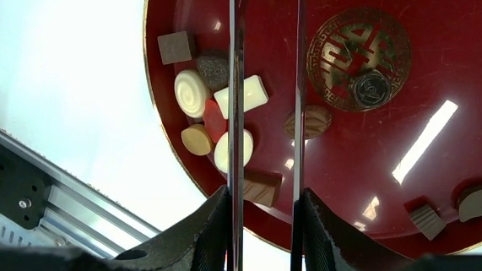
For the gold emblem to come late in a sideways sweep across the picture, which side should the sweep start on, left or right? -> left
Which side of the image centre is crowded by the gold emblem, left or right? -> right
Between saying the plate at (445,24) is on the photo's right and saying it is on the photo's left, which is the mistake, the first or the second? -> the second
